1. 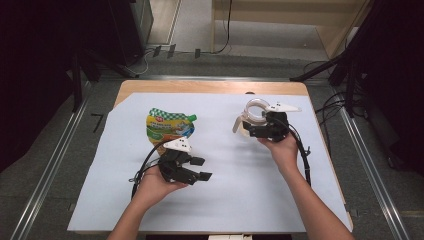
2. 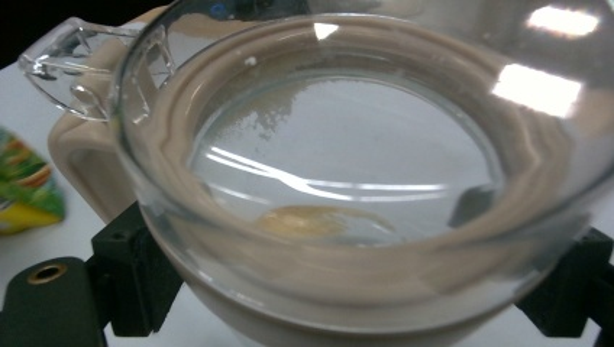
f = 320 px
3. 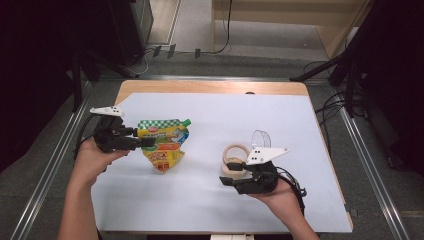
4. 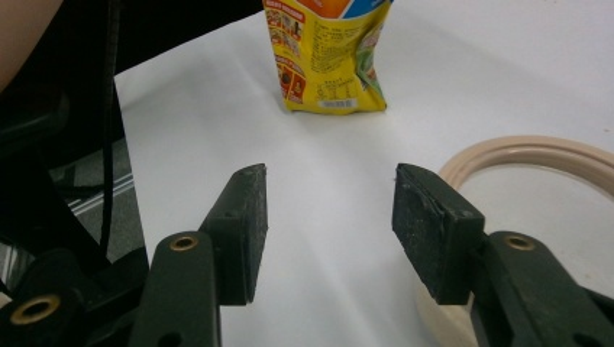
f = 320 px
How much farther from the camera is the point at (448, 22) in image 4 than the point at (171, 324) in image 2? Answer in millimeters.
183 millimetres

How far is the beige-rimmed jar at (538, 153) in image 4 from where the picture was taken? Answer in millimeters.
~124 millimetres

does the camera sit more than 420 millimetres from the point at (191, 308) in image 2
nope

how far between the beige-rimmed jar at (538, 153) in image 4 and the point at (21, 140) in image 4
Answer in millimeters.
~382 millimetres

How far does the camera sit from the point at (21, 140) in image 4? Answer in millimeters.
~280 millimetres

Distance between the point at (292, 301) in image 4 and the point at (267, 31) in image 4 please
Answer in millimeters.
~354 millimetres

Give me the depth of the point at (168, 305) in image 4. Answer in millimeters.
~52 millimetres

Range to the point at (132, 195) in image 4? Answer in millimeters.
~1228 millimetres

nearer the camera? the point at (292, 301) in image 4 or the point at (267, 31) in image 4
the point at (292, 301) in image 4

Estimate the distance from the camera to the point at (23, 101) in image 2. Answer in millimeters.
~347 millimetres

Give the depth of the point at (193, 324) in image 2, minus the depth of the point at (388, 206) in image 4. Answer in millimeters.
-58 millimetres

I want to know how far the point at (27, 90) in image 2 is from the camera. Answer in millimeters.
~362 millimetres

